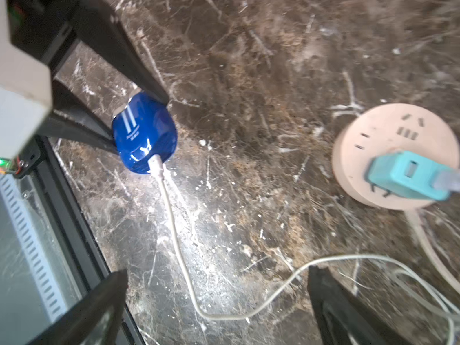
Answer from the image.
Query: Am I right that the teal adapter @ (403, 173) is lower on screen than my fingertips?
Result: No
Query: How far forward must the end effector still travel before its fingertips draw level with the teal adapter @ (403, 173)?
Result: About 75mm
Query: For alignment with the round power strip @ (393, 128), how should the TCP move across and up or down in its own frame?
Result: Right by 175mm; up by 36mm
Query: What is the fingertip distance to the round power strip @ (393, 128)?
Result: About 222mm
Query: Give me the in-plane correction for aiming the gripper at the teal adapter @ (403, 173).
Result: Right by 145mm; up by 18mm
